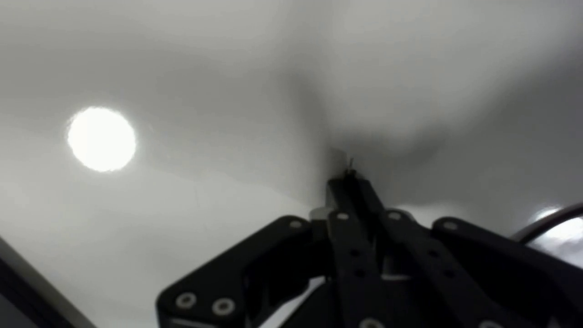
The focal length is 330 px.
**Question:** Could you tell me how far apart pixel column 363, row 64 and pixel column 155, row 267 really are?
**Answer:** Straight line: 6.2 inches.

**Question:** Pixel column 474, row 52 — depth?
**Answer:** Maybe 6.0 inches.

**Question:** Need depth of pixel column 455, row 142 from the camera.
**Answer:** It's 6.5 inches away.

**Question:** What is the range offset of pixel column 155, row 267 behind pixel column 363, row 64?
**Answer:** Looks like 1.4 inches.

